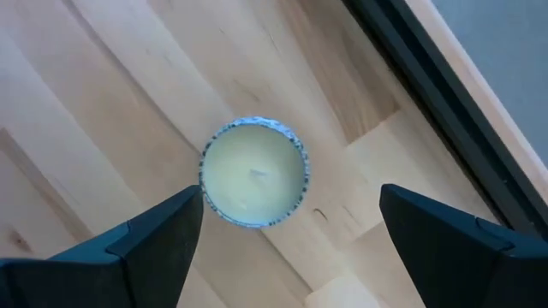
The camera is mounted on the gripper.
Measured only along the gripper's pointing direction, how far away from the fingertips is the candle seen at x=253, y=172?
Close to 4.6 centimetres.
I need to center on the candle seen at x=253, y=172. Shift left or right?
Left for the candle seen at x=253, y=172.
